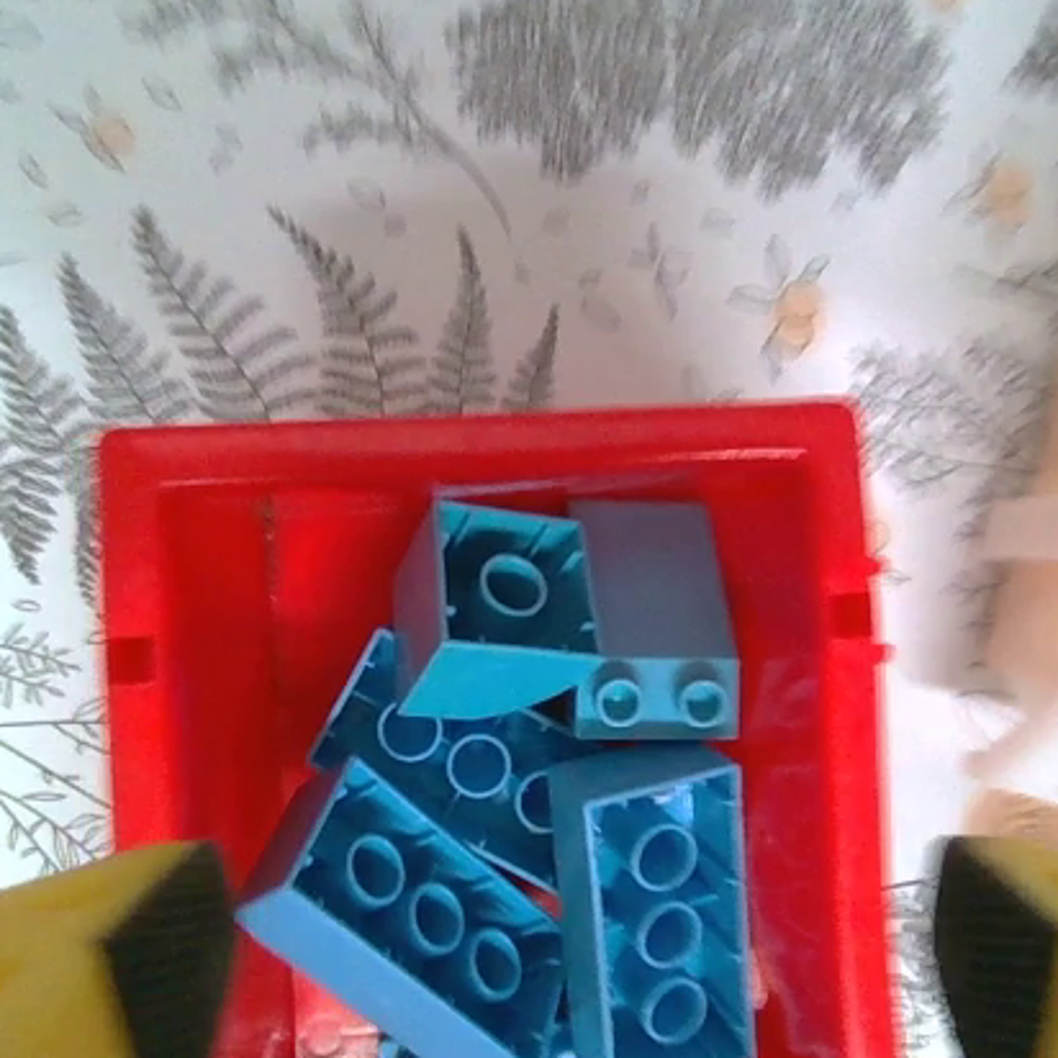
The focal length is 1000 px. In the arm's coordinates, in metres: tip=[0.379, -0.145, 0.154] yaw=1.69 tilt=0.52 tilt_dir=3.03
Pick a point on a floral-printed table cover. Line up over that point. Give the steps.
Floral-printed table cover: pixel (80, 173)
Where the gripper would land: (506, 724)
Offset right in the image ≈ -0.093 m
Offset up in the image ≈ 0.123 m
Image right, in the arm's axes = (cos(yaw), sin(yaw)) = (cos(1.69), sin(1.69)) = (-0.119, 0.993)
Image up, in the arm's axes = (-sin(yaw), cos(yaw)) = (-0.993, -0.119)
Move = offset right × image right + offset up × image up = -0.093 × (-0.119, 0.993) + 0.123 × (-0.993, -0.119) = (-0.111, -0.107) m
New position = tip + move = (0.379, -0.145) + (-0.111, -0.107) = (0.268, -0.252) m
Length of the move = √((-0.111)² + (-0.107)²) = 0.154 m
Already lined up (within 0.02 m)? 0.154 ≥ 0.02, so no
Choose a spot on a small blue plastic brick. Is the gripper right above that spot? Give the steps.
Small blue plastic brick: pixel (365, 900)
Where the gripper would land: (506, 724)
Offset right in the image ≈ -0.027 m
Offset up in the image ≈ -0.028 m
Image right, in the arm's axes = (cos(yaw), sin(yaw)) = (cos(1.69), sin(1.69)) = (-0.119, 0.993)
Image up, in the arm's axes = (-sin(yaw), cos(yaw)) = (-0.993, -0.119)
Move = offset right × image right + offset up × image up = -0.027 × (-0.119, 0.993) + (-0.028) × (-0.993, -0.119) = (0.031, -0.023) m
New position = tip + move = (0.379, -0.145) + (0.031, -0.023) = (0.410, -0.168) m
Length of the move = √(0.031² + (-0.023)²) = 0.039 m
Lined up (within 0.02 m)? 0.039 ≥ 0.02, so no
